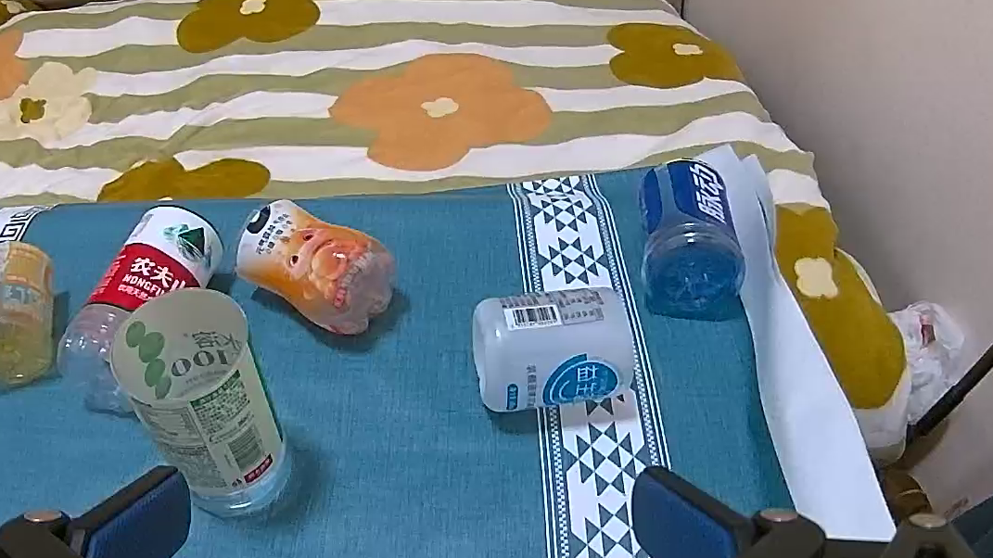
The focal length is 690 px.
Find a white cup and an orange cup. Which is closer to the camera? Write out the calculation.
White cup: pixel (553, 348), depth ≈ 33.2 cm
Orange cup: pixel (322, 278), depth ≈ 37.7 cm
Compare the depths: 33.2 < 37.7
Closer: white cup
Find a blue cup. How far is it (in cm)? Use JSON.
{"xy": [693, 246], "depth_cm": 37.7}
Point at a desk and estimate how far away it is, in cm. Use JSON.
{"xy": [442, 445], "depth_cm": 36.1}
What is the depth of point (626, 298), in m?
0.422
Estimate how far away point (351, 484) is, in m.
0.348
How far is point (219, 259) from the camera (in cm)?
43.2
